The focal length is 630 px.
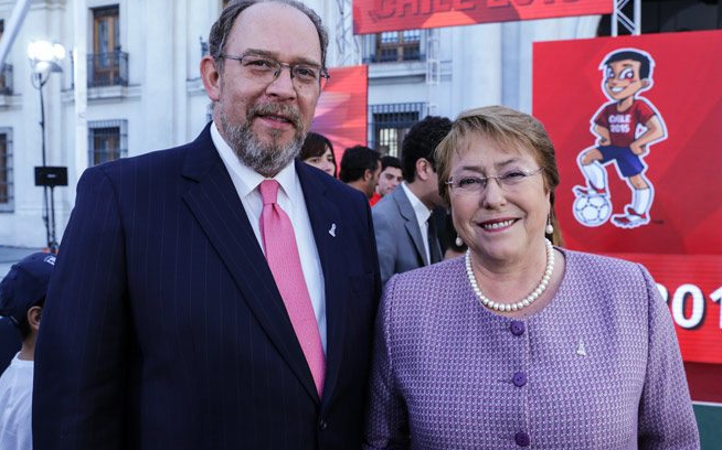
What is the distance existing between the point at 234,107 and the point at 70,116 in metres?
17.6

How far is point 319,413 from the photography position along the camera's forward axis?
5.02ft

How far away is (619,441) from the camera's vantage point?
1.54 metres

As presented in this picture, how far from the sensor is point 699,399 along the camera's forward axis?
524 cm

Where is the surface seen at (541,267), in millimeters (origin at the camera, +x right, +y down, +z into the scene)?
(495, 117, 1740)

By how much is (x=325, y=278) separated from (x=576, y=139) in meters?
6.74

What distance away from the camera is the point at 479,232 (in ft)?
5.47

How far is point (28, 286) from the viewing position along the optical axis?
244 cm

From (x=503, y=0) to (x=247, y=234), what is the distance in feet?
24.5

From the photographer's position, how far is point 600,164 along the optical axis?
7.68 m

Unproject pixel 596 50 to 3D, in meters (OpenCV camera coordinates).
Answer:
(2.77, -2.06, 7.50)

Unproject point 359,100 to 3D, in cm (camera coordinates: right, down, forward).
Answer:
(-2, -167, 847)

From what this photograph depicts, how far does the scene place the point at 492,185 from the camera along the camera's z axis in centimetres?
164

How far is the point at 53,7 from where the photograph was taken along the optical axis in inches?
675

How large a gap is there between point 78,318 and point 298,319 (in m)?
0.51

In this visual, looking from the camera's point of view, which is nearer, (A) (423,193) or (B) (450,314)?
(B) (450,314)

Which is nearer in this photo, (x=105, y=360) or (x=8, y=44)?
(x=105, y=360)

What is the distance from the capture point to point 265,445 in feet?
4.80

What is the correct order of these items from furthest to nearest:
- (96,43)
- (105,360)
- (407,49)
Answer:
1. (96,43)
2. (407,49)
3. (105,360)

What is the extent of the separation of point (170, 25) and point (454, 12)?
9713mm

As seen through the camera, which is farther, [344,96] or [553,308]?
[344,96]

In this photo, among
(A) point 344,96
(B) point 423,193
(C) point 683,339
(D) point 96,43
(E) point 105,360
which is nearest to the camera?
(E) point 105,360

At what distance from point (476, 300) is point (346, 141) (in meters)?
7.04
